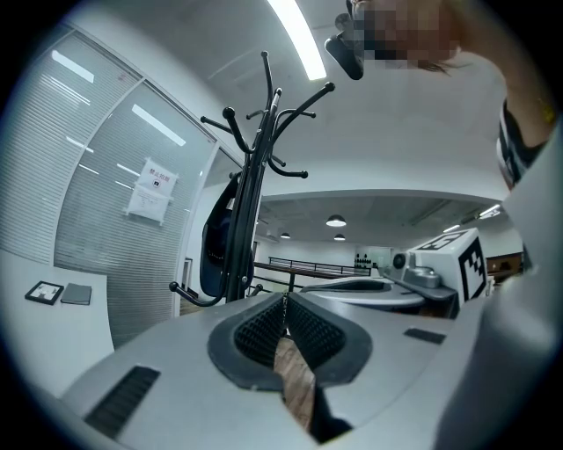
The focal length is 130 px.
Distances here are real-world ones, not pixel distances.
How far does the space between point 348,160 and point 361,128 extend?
2.507 feet

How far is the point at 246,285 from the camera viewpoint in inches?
9.45

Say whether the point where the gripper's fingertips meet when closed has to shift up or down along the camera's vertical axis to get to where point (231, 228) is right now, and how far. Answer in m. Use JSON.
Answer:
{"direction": "up", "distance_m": 0.045}

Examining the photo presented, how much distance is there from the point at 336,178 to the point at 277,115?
171.1cm

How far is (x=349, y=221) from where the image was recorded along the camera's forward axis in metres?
3.806

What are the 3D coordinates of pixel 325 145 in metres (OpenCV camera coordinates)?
(0.745, -1.377, 2.037)

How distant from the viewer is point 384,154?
5.167ft

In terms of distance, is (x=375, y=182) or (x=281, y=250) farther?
(x=281, y=250)

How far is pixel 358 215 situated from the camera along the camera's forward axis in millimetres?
3503

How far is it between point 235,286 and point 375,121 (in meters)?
2.909

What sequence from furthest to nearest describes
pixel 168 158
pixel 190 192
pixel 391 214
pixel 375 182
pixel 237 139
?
pixel 391 214
pixel 375 182
pixel 190 192
pixel 168 158
pixel 237 139

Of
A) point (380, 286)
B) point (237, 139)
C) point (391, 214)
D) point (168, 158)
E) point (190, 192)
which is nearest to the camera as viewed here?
point (380, 286)

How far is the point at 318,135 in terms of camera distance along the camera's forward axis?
7.024ft

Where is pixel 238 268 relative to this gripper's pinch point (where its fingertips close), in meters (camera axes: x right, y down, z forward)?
(-0.088, 0.028, 0.123)

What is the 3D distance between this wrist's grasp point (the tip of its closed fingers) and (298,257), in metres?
5.268

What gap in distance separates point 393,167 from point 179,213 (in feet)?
8.884

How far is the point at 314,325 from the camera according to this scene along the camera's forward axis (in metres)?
0.068

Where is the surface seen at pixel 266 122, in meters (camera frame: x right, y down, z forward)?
(-0.040, -0.277, 0.305)

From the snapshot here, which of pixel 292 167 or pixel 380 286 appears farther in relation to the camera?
pixel 292 167

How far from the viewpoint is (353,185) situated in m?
1.681

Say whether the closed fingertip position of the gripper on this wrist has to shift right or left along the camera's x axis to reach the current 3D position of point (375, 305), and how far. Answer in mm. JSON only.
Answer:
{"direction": "right", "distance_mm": 64}

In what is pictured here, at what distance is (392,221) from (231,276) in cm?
454.9

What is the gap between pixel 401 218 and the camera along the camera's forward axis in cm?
306.7

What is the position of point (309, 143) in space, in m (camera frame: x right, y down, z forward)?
(0.498, -1.489, 2.182)

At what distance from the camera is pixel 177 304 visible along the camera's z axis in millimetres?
982

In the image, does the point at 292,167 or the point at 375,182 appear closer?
the point at 375,182

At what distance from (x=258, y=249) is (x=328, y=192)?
4.338 metres
